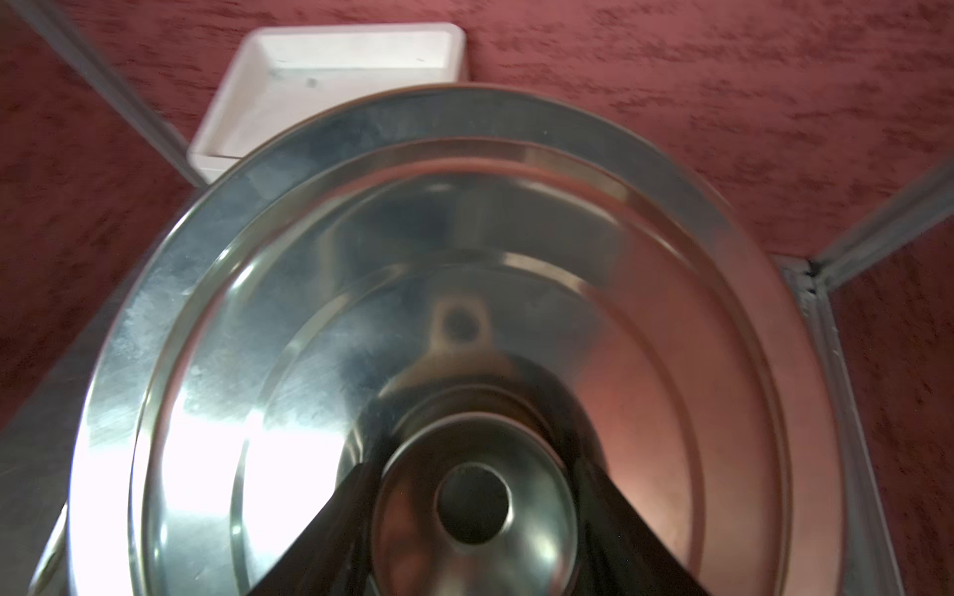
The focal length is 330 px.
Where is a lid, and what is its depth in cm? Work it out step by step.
Position in the image: (465, 181)
Opposite edges: (107, 340), (808, 340)
Size in pixels = 808 - 107 = 701 px
Physical size ~ 24.3 cm
Depth = focal length * physical size / size in pixels = 330 * 24.3 / 701 = 11.4 cm
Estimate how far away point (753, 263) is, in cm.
11.6
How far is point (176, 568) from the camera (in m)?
0.115
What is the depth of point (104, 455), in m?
0.113
